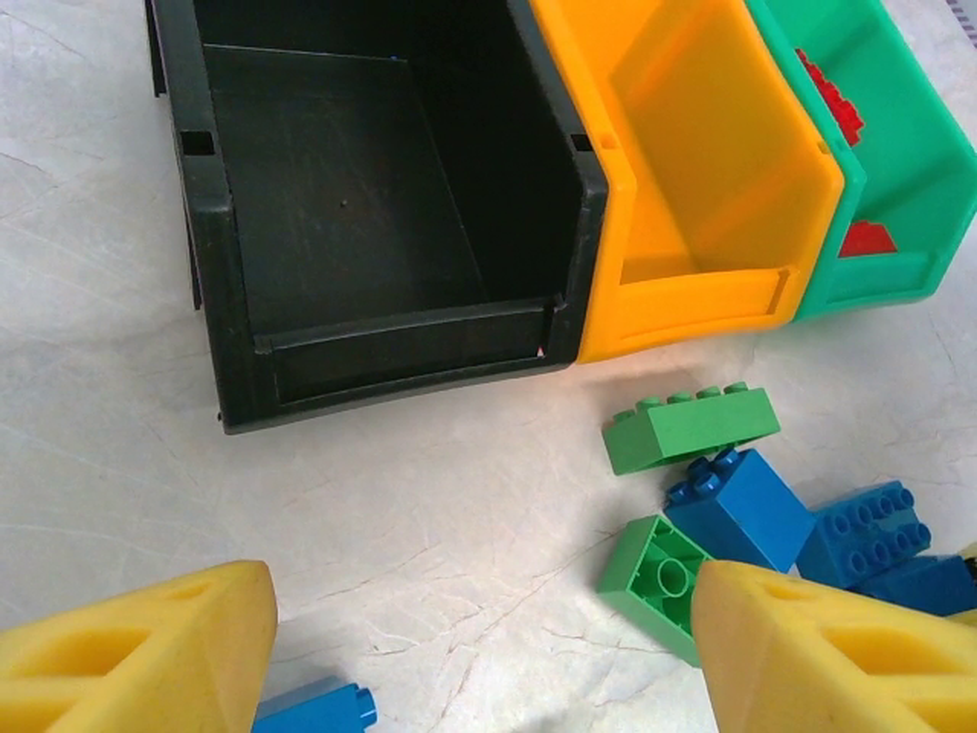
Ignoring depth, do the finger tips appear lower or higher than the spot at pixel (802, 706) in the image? higher
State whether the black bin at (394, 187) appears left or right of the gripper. left
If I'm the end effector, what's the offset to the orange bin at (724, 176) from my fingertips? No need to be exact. right: 115mm, up: 31mm and forward: 223mm
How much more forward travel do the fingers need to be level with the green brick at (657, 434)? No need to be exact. 118mm
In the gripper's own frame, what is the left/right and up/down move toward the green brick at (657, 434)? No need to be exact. right: 64mm and down: 45mm
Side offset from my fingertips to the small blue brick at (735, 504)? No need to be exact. right: 94mm
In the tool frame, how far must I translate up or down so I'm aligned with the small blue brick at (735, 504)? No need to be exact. down: 70mm
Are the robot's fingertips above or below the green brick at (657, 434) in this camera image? below
